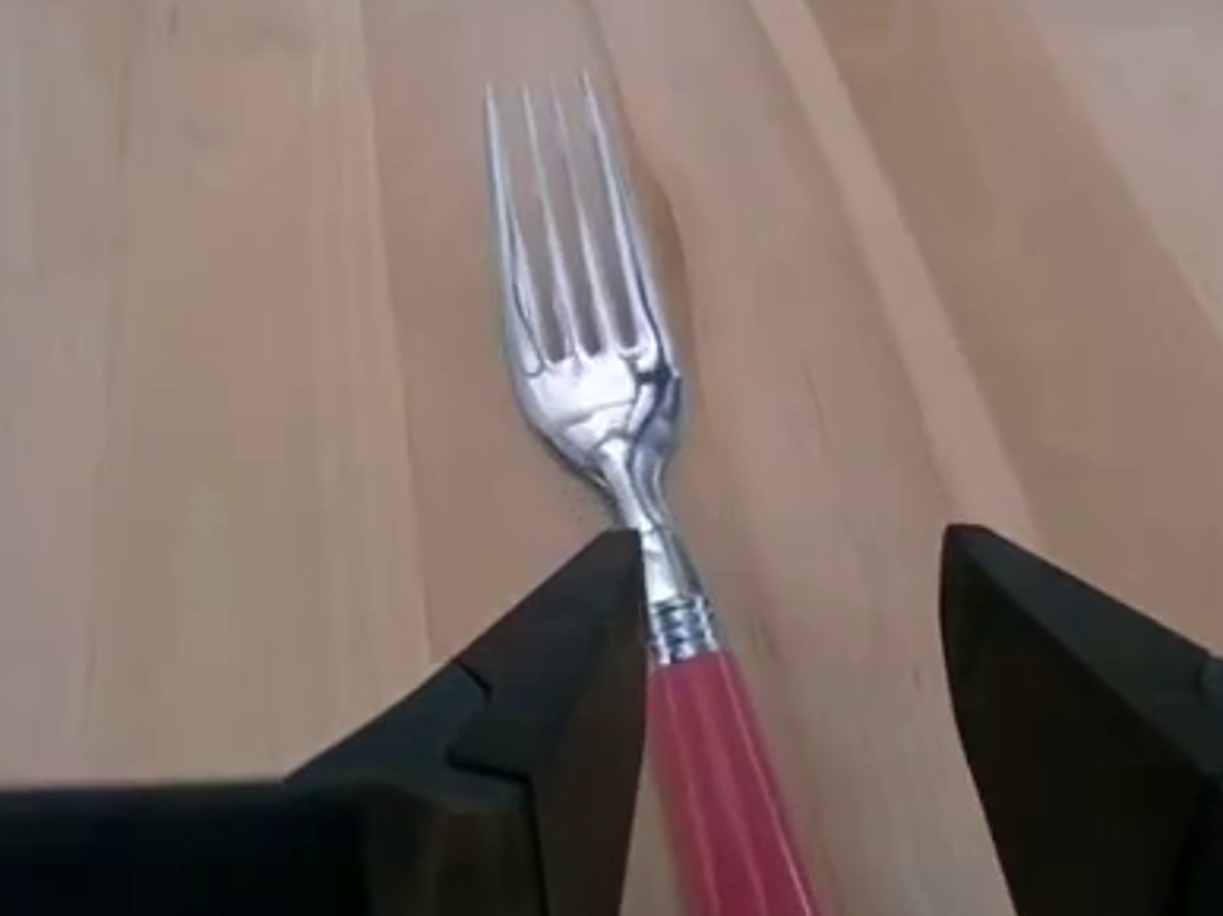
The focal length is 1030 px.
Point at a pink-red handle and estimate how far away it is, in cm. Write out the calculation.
Location: (756, 914)
Edges: (674, 845), (785, 818)
Span in the image = √((785 - 674)² + (845 - 818)²) = 114 px
Physical span ≈ 1.5 cm
Distance from the camera = focal length × physical span / span in the image = 1030 × 1.5 / 114 = 13.6 cm
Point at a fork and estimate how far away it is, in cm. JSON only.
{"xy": [595, 364], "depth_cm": 16.9}
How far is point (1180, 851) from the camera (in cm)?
6.2
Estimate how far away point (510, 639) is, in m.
0.080
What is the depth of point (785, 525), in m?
0.161
